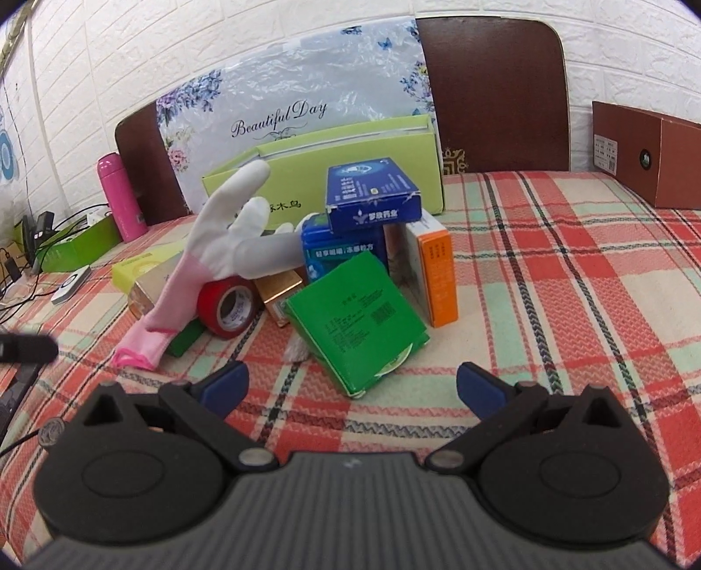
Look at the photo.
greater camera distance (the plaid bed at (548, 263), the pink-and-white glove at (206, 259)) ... the plaid bed
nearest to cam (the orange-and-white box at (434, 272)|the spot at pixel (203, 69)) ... the orange-and-white box at (434, 272)
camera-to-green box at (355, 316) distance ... 172 millimeters
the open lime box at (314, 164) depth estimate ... 323 millimeters
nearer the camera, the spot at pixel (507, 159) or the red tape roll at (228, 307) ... the red tape roll at (228, 307)
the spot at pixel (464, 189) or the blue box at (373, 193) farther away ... the spot at pixel (464, 189)
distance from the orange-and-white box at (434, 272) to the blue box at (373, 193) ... 59 millimeters
